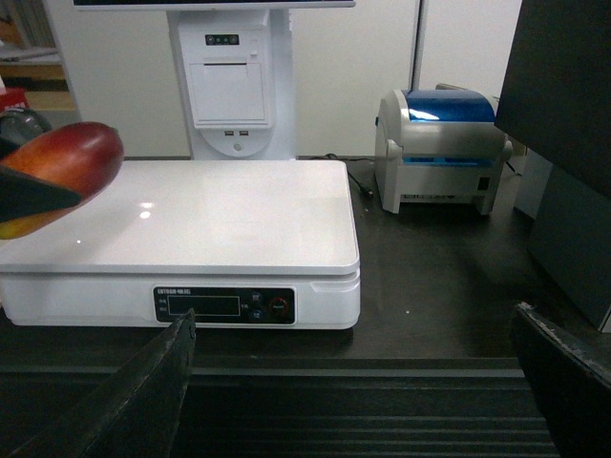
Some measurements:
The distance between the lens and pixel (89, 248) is 0.380 m.
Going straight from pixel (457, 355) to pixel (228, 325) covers 0.224 m.
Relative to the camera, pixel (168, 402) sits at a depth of 0.086 m.
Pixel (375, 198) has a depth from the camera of 0.685 m.
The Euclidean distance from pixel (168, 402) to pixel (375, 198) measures 0.625 m.
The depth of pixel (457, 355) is 0.378 m.
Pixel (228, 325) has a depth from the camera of 0.378 m.
